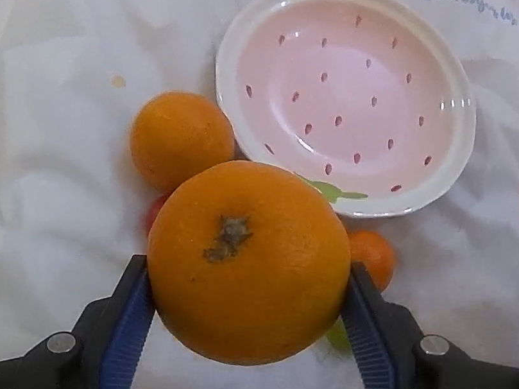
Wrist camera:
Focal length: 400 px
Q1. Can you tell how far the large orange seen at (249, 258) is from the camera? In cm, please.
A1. Approximately 9.4 cm.

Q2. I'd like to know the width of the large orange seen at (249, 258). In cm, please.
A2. It measures about 5.5 cm.

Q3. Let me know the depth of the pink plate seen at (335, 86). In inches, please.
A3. Maybe 11.6 in.

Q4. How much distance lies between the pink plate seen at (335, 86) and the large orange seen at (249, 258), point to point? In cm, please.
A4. Close to 22.8 cm.

